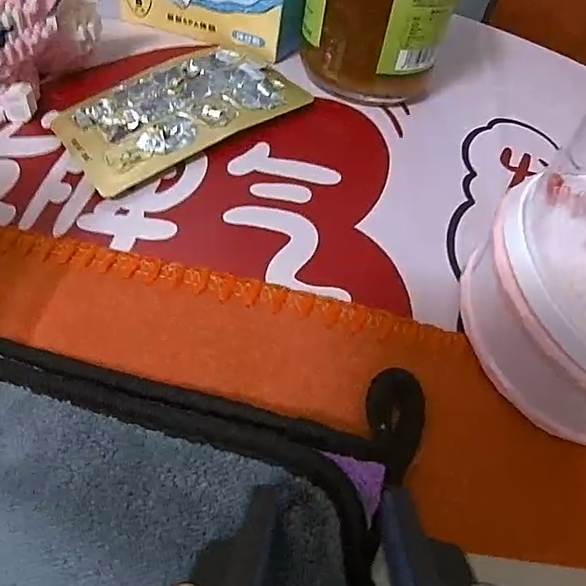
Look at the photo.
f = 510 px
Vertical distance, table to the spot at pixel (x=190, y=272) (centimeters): 0.0
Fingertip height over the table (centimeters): 2.4
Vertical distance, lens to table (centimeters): 15.5
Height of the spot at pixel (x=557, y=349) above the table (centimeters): 3.7
